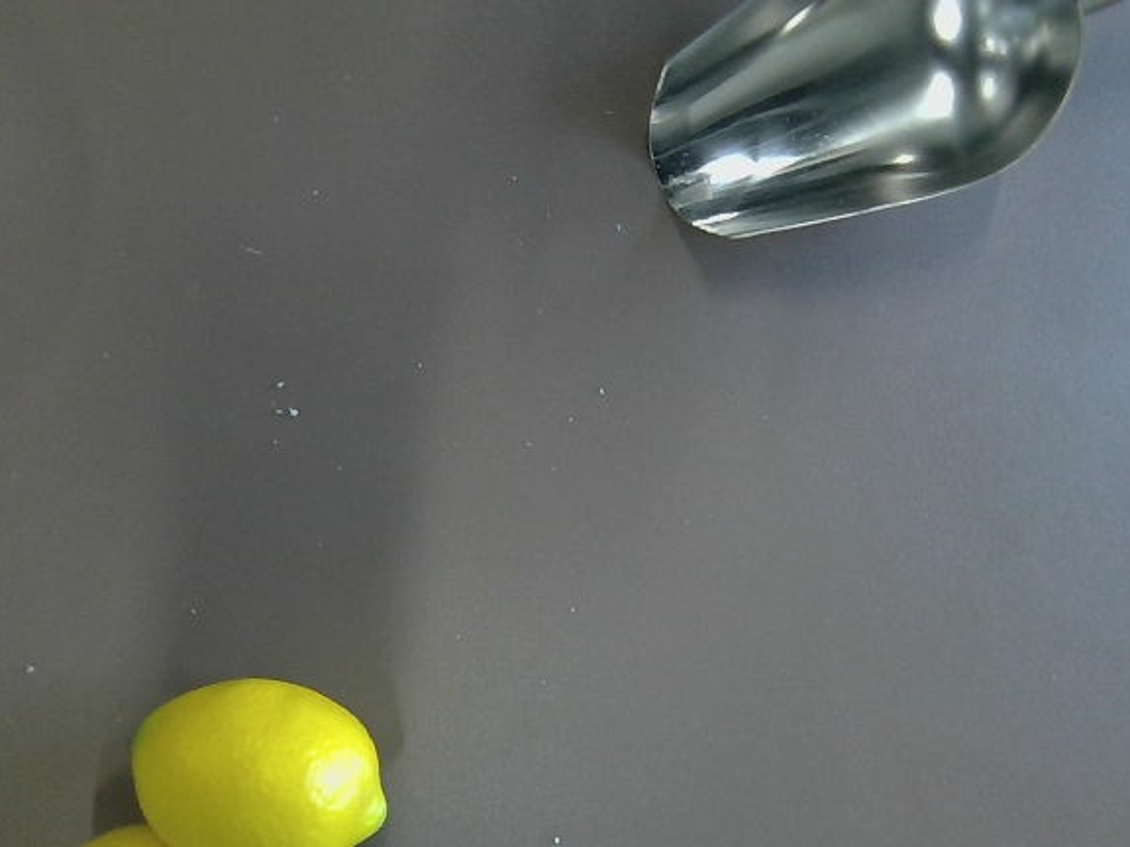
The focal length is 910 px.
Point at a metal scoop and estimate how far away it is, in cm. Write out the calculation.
Location: (811, 112)
Endpoints: (652, 118), (1052, 118)
Size in the image = 1052 − 652 = 400 px
Actual size ≈ 14.0 cm
Distance = focal length × actual size / size in the image = 910 × 14.0 / 400 = 31.9 cm
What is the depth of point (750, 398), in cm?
35.8
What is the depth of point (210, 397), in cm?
34.7
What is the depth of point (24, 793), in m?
0.356
